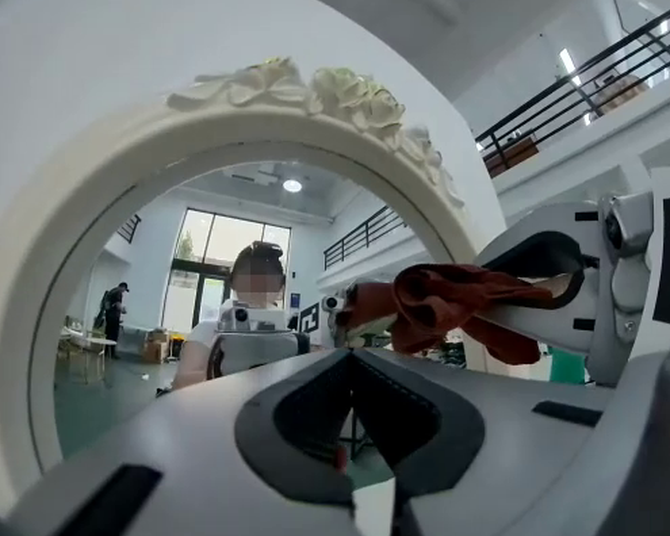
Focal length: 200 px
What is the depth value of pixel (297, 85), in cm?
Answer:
Close to 13cm.
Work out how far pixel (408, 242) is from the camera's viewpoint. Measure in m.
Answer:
Somewhere near 3.25m.
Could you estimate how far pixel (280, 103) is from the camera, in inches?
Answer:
5in or so.
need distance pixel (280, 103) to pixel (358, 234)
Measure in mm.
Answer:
About 5209mm, straight-line.
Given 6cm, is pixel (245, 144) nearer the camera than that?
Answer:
No
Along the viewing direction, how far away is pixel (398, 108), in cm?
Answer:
16cm, roughly.
